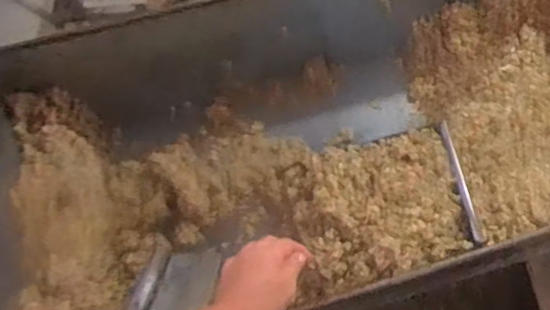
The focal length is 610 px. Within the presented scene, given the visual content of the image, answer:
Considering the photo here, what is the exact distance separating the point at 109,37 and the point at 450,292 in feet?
2.159

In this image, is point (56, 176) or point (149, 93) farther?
point (149, 93)

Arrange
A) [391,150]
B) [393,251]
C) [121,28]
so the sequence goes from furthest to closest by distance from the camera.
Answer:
[121,28] → [391,150] → [393,251]

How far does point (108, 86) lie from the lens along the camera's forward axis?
1.028m

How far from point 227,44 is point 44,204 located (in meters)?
0.351

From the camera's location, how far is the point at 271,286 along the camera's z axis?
64.7 centimetres

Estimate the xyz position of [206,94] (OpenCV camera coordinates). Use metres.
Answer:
(-0.107, -0.103, 1.076)

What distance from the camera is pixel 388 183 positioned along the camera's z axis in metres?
0.827

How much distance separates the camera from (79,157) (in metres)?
0.937

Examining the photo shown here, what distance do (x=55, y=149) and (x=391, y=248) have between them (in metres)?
0.468

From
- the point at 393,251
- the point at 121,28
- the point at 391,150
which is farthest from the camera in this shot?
the point at 121,28

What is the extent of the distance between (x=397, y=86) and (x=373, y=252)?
34.9 centimetres

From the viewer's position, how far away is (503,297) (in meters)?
0.964

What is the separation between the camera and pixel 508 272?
0.957m

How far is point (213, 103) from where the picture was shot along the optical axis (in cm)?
108.0

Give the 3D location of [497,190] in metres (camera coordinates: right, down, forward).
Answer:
(0.320, 0.054, 0.850)

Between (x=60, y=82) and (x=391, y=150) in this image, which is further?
(x=60, y=82)

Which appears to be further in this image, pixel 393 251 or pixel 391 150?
pixel 391 150

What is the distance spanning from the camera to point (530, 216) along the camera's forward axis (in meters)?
0.826

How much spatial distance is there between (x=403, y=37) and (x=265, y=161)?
0.305 meters

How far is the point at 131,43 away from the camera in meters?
0.987

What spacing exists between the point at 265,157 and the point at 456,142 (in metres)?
0.294

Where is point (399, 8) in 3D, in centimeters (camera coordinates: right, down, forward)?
(20.3, -24.1, 98.1)
